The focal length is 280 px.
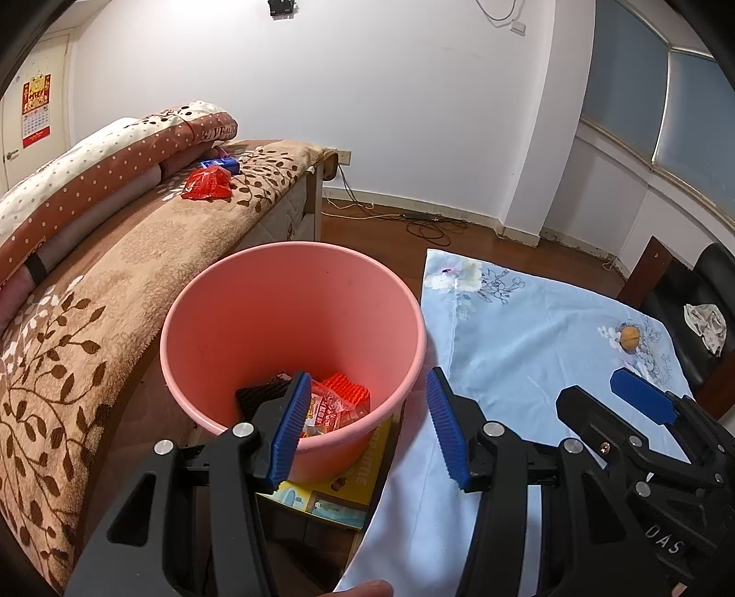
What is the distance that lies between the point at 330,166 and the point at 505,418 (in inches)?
34.95

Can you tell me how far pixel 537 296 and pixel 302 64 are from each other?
1.645 metres

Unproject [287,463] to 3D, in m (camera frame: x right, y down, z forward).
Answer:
(-0.025, 0.050, 0.075)

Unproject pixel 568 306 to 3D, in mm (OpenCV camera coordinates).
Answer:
(286, 6, 332)

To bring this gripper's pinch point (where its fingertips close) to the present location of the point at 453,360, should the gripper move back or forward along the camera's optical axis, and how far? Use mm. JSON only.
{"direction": "forward", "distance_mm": 110}

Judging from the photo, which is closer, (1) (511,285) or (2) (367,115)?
(1) (511,285)

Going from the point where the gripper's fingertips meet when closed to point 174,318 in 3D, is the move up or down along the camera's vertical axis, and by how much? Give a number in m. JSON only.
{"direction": "up", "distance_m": 0.022}

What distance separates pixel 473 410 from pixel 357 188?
5.610 ft

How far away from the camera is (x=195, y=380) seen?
214mm

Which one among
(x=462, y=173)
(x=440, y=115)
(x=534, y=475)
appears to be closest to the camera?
(x=534, y=475)

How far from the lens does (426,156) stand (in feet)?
4.770

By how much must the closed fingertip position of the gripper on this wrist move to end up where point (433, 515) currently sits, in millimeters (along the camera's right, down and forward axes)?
(42, 103, 11)

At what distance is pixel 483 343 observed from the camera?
0.881 ft

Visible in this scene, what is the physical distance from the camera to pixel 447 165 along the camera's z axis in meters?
1.467

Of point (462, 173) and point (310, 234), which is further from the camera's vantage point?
point (462, 173)

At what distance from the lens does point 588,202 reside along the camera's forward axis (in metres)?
1.494

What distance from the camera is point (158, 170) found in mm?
414

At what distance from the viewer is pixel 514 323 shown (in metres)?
0.300

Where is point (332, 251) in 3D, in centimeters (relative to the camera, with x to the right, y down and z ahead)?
(-3.9, -5.4, 29.8)

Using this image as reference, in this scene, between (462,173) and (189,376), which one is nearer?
(189,376)

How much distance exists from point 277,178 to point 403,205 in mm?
1218

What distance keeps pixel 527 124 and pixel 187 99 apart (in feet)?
6.967

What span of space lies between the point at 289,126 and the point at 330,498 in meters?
1.740

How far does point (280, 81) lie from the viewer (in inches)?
46.97

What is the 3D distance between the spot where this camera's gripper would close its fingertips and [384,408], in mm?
51

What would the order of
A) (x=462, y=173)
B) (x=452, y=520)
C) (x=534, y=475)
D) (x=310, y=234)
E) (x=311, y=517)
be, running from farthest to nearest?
(x=462, y=173), (x=310, y=234), (x=311, y=517), (x=452, y=520), (x=534, y=475)

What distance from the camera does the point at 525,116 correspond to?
1.167 m
